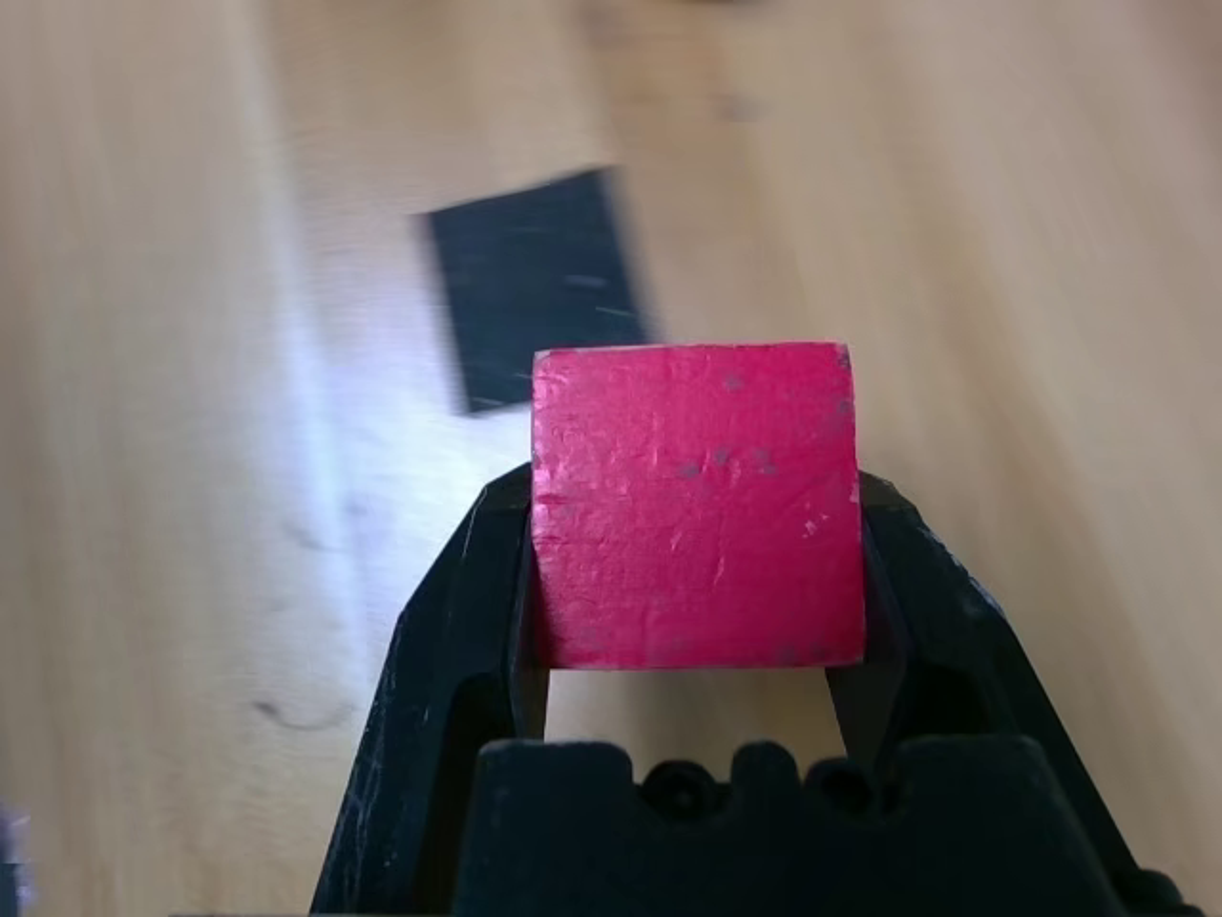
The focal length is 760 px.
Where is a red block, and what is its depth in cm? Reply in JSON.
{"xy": [692, 501], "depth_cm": 9.2}
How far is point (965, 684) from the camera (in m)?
0.08
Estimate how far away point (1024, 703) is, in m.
0.07
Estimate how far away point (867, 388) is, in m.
0.17
